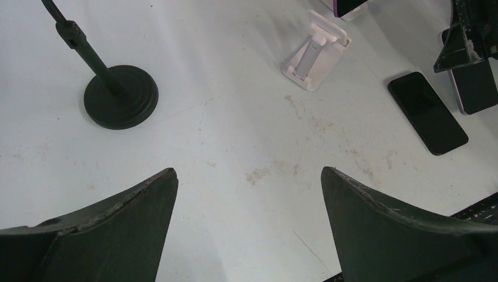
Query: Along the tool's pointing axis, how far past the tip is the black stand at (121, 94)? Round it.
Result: Around 23 centimetres
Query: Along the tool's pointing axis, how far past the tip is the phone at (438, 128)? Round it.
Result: Around 20 centimetres
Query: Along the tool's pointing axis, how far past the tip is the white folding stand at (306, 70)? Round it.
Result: Around 27 centimetres
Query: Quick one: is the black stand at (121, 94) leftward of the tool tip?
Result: Yep
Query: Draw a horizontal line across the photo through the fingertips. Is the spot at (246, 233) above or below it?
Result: Below
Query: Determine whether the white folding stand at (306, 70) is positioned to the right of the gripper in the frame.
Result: Yep
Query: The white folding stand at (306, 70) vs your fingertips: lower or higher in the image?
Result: Higher
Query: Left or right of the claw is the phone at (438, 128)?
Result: Right
